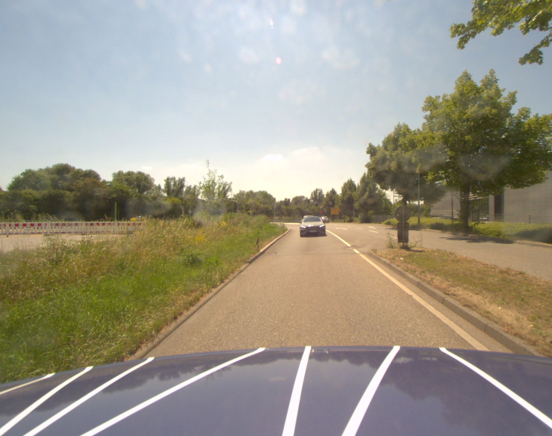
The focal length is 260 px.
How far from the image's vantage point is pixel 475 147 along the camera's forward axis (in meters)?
12.8

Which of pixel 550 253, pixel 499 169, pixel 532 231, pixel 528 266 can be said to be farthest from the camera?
pixel 532 231

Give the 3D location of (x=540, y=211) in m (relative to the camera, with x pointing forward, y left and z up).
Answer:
(26.79, -30.88, 0.75)

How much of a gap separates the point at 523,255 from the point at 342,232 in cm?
1455

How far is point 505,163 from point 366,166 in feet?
44.4

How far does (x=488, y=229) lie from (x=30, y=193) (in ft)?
267

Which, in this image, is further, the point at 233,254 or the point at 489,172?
the point at 489,172

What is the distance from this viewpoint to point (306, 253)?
35.4 feet

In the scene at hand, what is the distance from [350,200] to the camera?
55.7 metres

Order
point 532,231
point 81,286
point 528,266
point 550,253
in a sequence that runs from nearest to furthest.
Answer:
1. point 81,286
2. point 528,266
3. point 550,253
4. point 532,231

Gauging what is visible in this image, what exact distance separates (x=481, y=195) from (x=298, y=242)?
12697 millimetres

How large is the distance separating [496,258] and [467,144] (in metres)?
8.42

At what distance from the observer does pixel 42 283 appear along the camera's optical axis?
5152mm

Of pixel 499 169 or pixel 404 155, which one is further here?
pixel 404 155

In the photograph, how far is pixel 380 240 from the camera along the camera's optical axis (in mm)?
14706

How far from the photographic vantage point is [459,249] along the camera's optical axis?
10.0m

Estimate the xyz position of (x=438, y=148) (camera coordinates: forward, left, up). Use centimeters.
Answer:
(1351, -912, 387)

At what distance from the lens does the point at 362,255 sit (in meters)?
9.82

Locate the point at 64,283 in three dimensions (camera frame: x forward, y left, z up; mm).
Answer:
(4996, 3556, -1124)

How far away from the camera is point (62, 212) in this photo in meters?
62.7

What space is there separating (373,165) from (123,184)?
65348 millimetres

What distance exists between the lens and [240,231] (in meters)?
16.1

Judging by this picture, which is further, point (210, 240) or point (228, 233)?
point (228, 233)
